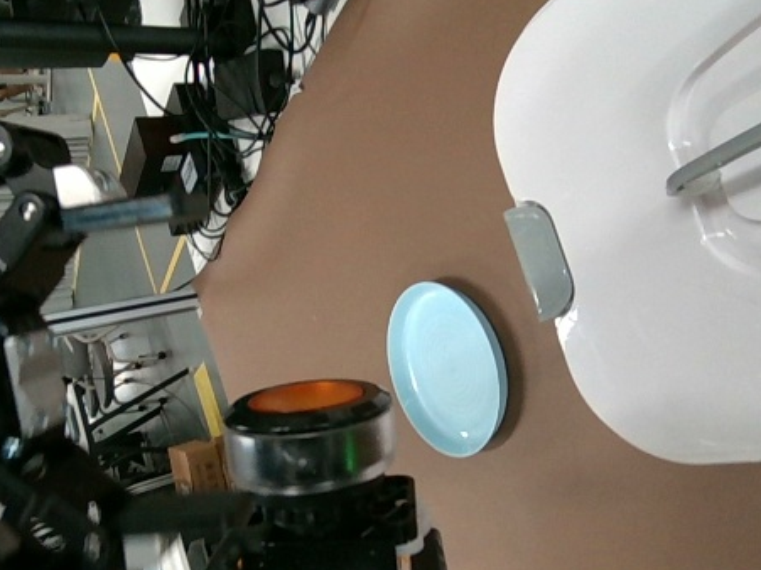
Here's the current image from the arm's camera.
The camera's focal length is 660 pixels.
For a two-finger grasp, how wide is the switch?
Answer:
The span of the switch from edge to edge is 3.4 cm.
depth of the switch
Answer:
From the viewpoint of this photo, the switch is 12.5 cm away.
